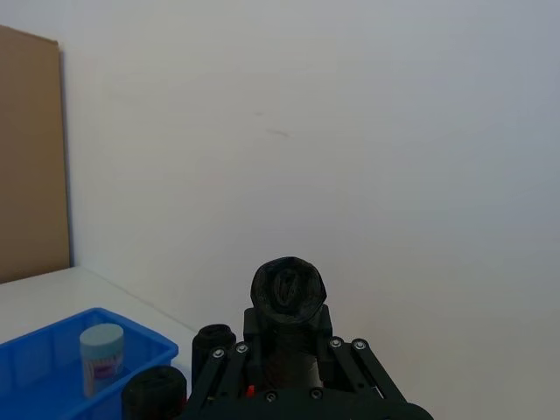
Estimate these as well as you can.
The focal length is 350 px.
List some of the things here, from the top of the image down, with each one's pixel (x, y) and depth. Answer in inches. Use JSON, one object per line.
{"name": "brown cardboard box", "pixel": [34, 222], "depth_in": 29.6}
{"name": "blue plastic tray", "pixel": [40, 373], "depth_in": 17.7}

